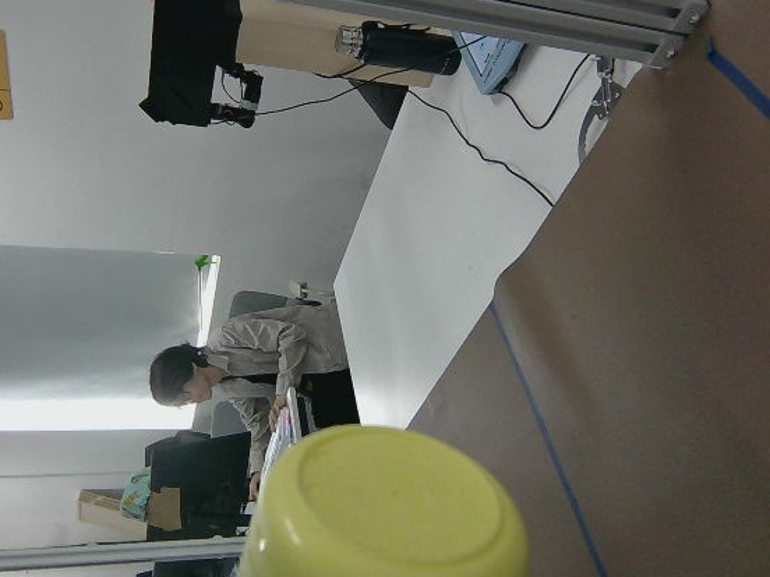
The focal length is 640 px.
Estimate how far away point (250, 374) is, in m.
2.516
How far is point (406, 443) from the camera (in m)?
0.170
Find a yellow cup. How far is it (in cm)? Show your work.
Position in the image: (359, 501)
Endpoints: (260, 501), (511, 501)
Size in pixels = 511 - 260 = 251 px
Real size ≈ 5.8 cm
Distance = focal length × real size / size in pixels = 640 × 5.8 / 251 = 14.8 cm
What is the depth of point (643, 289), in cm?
58.4
